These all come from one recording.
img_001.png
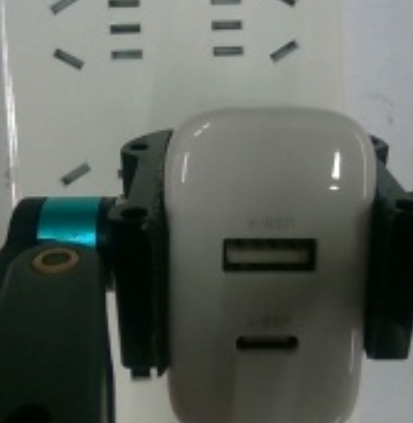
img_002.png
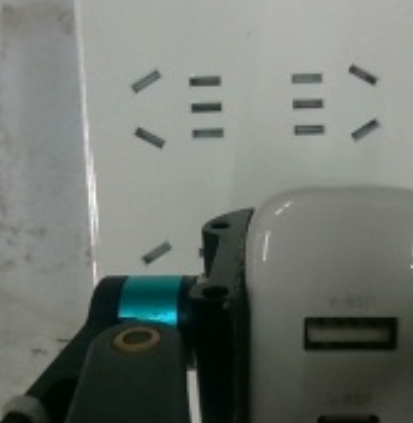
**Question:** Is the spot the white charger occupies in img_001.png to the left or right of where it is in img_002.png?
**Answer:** left

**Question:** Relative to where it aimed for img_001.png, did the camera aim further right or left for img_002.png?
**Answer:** left

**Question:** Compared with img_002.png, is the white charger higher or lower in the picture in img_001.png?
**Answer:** higher

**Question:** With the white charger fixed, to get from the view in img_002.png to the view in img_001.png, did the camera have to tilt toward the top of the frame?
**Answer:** no

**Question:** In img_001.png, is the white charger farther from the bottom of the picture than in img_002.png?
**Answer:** yes

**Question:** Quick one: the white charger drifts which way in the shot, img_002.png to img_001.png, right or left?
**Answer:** left

